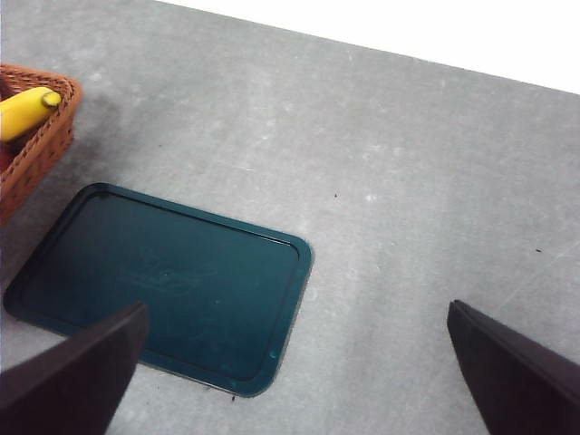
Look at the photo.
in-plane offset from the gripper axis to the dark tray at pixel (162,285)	13.3 centimetres to the left; 13.7 centimetres down
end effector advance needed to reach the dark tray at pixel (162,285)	24.7 centimetres
